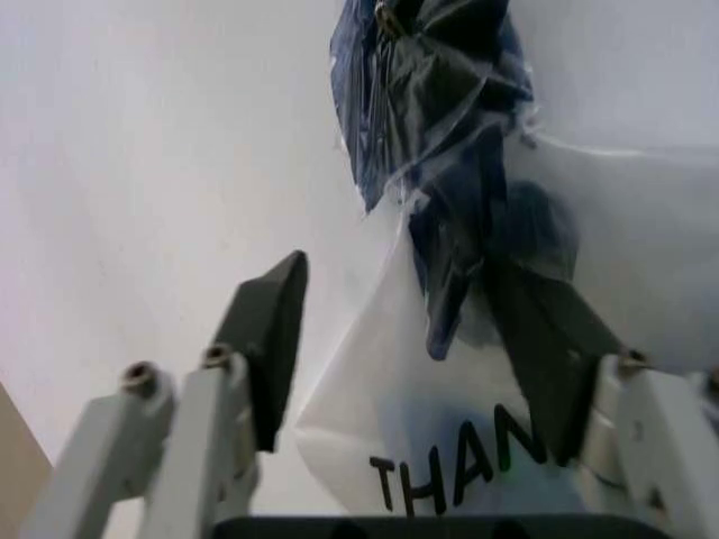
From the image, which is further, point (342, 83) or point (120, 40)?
point (120, 40)

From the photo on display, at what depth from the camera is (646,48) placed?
0.09 meters

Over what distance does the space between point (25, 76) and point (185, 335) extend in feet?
0.62

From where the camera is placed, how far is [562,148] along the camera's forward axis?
106 millimetres

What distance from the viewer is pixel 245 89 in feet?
0.54

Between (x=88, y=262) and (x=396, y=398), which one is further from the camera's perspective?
(x=88, y=262)

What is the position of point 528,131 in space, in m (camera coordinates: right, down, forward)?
(0.052, -0.032, 0.108)

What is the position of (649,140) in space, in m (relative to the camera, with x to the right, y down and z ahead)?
(0.080, -0.027, 0.097)

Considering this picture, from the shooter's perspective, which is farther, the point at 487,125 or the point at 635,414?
the point at 487,125

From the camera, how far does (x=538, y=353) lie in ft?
0.29

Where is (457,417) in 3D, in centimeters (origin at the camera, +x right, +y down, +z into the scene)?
(4.2, 4.5, 15.0)

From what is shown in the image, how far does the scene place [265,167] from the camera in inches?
6.81

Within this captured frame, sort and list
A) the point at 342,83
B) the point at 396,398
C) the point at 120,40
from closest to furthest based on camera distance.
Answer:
the point at 342,83, the point at 396,398, the point at 120,40

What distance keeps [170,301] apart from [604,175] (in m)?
0.26

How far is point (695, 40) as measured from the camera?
3.47 inches

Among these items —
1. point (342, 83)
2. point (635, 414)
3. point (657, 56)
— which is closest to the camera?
point (635, 414)

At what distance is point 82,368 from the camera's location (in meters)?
0.41

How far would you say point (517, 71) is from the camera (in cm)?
10.0

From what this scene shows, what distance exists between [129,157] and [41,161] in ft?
0.45

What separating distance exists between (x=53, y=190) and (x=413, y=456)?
0.34 metres

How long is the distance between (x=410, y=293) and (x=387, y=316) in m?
0.01

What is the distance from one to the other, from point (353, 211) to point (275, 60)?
0.190ft

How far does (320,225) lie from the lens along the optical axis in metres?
0.17
